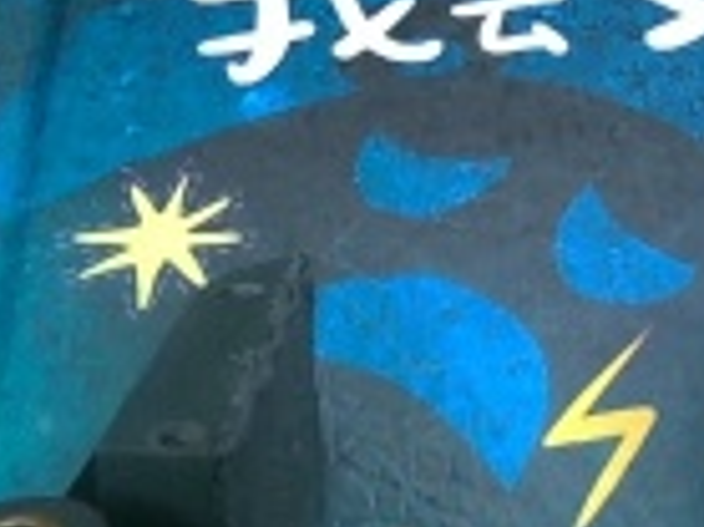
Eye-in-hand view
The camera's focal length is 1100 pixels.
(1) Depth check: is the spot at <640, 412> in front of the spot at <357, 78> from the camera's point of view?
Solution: yes
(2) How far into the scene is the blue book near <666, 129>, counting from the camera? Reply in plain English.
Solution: Somewhere near 127mm.
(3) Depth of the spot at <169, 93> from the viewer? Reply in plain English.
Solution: The spot at <169, 93> sits about 137mm away.
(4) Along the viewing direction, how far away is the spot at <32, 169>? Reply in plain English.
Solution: Estimated at 133mm.
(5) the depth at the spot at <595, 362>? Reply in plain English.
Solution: 112mm, roughly.
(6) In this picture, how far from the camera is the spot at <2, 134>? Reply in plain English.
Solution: Close to 137mm.
